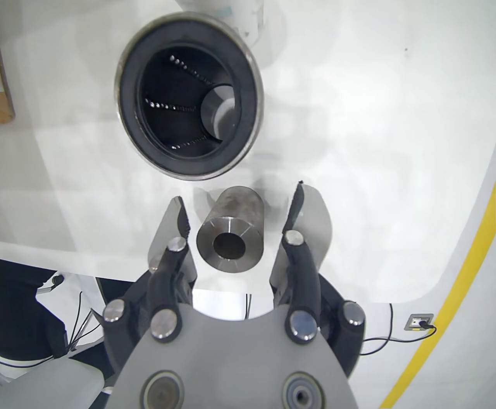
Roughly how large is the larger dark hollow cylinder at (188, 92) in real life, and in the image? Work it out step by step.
Physical size ≈ 5.1 cm
Edges: (156, 19), (224, 173)
Size in pixels = √((224 − 156)² + (173 − 19)²) = 168 px
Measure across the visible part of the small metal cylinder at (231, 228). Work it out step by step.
Physical size ≈ 3.4 cm
Edges: (200, 228), (263, 229)
Size in pixels = √((263 − 200)² + (229 − 228)²) = 63 px
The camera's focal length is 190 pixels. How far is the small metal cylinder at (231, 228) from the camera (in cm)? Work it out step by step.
Depth = focal length × physical size / size in pixels = 190 × 3.4 / 63 = 10.3 cm
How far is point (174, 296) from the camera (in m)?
0.068
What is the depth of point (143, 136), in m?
0.068
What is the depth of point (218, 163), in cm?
6.7
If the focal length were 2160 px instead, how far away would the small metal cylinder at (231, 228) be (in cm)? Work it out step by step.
Depth = focal length × physical size / size in pixels = 2160 × 3.4 / 63 = 116.6 cm
